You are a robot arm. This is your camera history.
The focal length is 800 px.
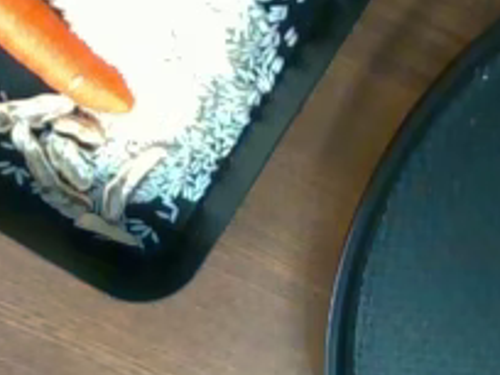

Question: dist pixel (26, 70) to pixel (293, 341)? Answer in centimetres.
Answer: 16.3 cm

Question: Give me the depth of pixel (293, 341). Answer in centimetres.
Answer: 35.3 cm

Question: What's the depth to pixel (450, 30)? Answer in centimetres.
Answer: 33.5 cm

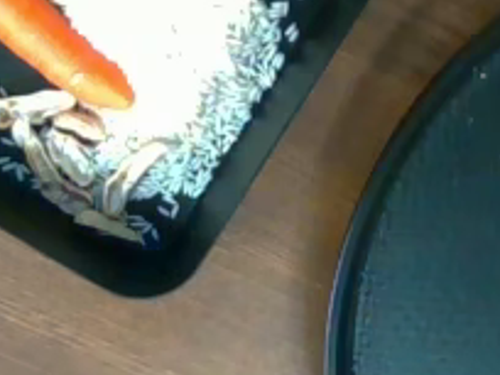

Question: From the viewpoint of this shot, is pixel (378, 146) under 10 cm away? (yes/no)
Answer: no

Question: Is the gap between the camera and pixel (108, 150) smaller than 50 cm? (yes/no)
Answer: yes

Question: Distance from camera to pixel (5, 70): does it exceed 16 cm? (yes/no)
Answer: yes

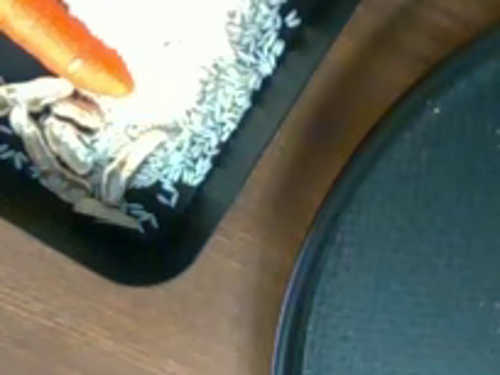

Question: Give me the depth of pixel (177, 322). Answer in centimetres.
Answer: 34.7 cm

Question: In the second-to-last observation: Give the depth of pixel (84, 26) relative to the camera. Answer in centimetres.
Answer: 31.4 cm

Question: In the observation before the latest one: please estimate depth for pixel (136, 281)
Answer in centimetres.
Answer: 32.4 cm

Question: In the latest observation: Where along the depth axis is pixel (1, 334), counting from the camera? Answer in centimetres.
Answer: 34.2 cm

